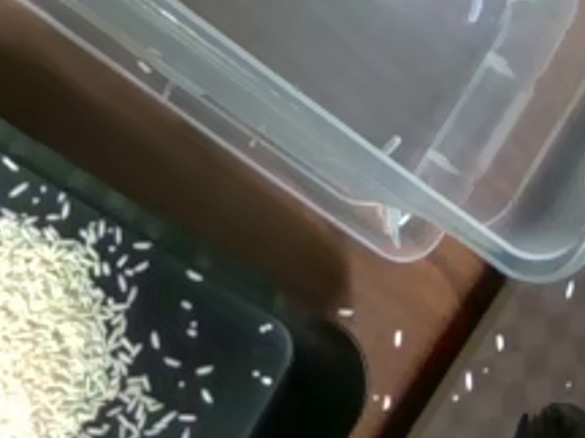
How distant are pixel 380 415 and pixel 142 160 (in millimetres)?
141

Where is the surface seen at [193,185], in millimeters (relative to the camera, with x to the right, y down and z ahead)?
(-37, -12, 322)

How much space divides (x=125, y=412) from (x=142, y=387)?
0.034 ft

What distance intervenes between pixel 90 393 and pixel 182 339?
0.039 m

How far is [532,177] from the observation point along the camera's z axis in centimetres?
30.3

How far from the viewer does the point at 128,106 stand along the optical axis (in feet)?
1.009

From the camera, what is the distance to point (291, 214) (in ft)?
1.113

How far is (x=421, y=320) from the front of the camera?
1.212 feet

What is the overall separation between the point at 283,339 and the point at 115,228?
0.079 metres

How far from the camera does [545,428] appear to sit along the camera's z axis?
94 mm

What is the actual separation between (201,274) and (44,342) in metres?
0.062

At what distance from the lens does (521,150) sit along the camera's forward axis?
36.7 centimetres

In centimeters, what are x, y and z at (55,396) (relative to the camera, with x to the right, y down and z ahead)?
(-8.4, 6.3, 30.7)

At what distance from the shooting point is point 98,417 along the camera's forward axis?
0.315 metres

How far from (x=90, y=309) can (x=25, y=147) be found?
6.3 cm

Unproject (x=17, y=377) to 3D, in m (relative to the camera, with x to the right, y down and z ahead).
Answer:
(-0.096, 0.056, 0.301)

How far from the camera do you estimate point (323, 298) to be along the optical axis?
13.77 inches

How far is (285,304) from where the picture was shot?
0.338 m
